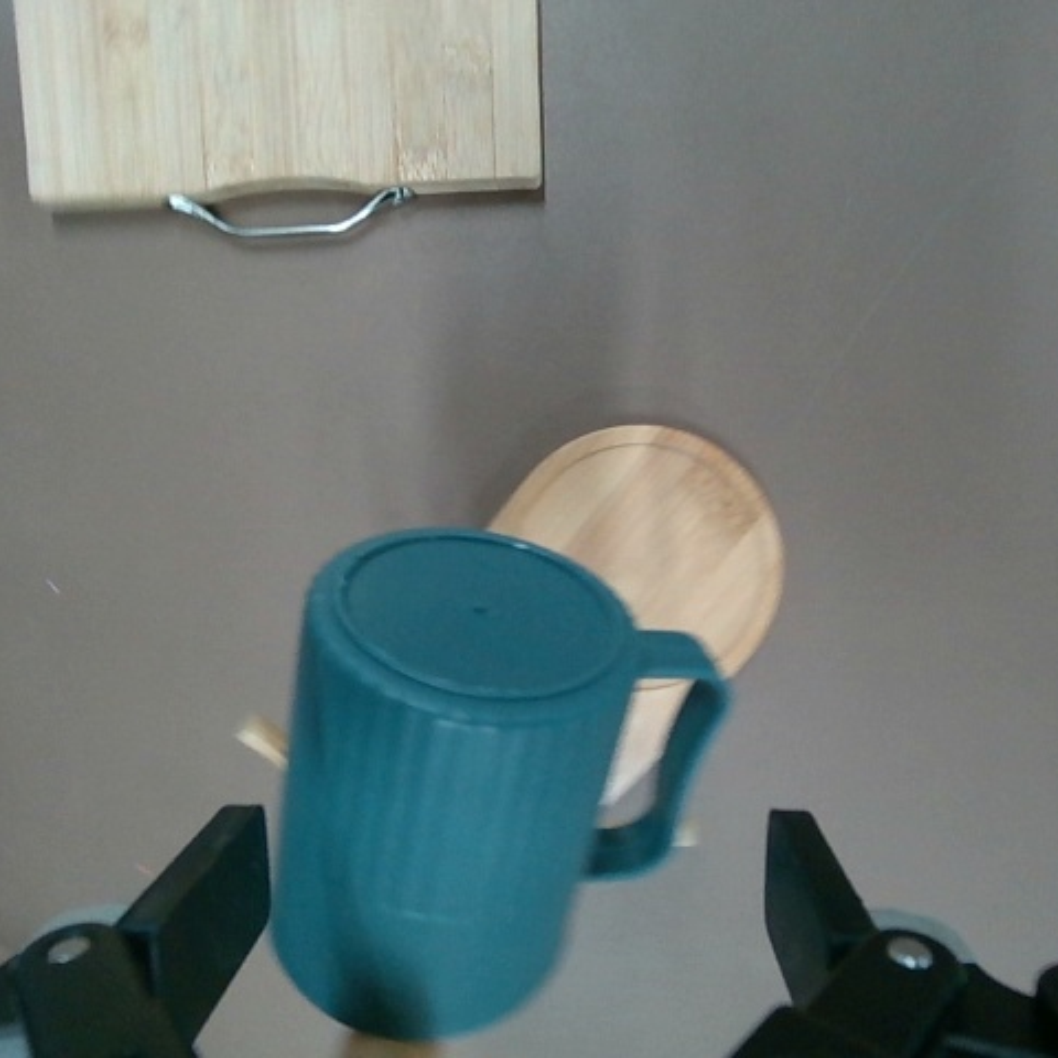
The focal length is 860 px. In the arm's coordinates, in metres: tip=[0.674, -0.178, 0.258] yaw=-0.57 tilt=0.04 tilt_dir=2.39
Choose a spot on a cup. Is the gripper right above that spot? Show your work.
Cup: pixel (457, 772)
Spot straight below the gripper: (521, 836)
Error right in the image ≈ -0.011 m
Error up in the image ≈ 0.018 m
Image right, in the arm's axes = (cos(yaw), sin(yaw)) = (cos(-0.57), sin(-0.57)) = (0.842, -0.540)
Image up, in the arm's axes = (-sin(yaw), cos(yaw)) = (0.540, 0.842)
Move = error right * image right + error up * image up = -0.011 * (0.842, -0.540) + 0.018 * (0.540, 0.842) = (0.000, 0.021) m
New position = tip + move = (0.674, -0.178) + (0.000, 0.021) = (0.674, -0.157) m
Length of the move = sqrt(0.000^2 + 0.021^2) = 0.021 m
Lined up (within 0.02 m)? 0.021 >= 0.02, so no
